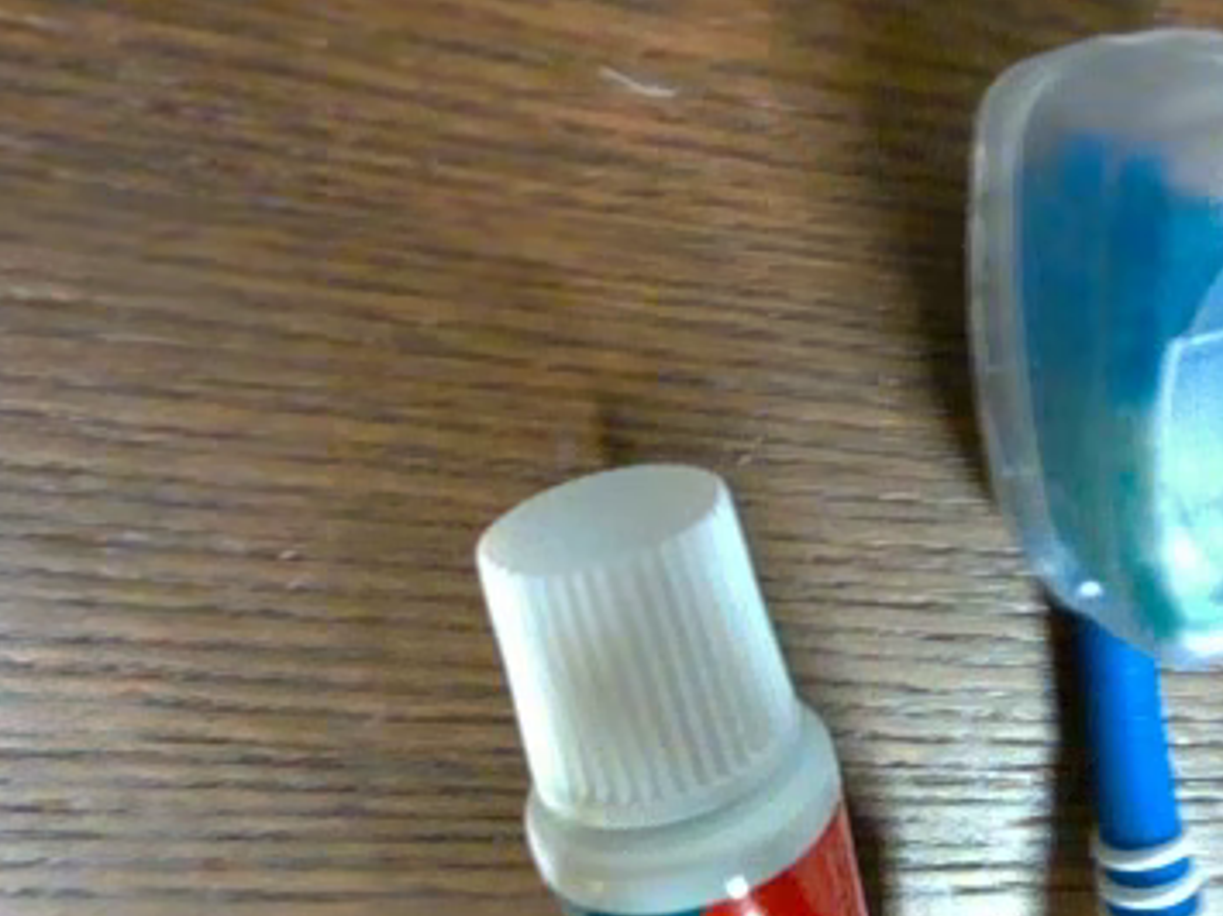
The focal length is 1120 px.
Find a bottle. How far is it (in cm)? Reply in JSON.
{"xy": [687, 831], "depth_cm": 7.3}
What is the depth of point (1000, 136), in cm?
7.2
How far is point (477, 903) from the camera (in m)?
0.092
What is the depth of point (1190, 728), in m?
0.100
